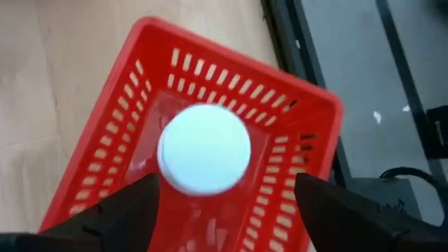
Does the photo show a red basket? Yes
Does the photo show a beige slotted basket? No
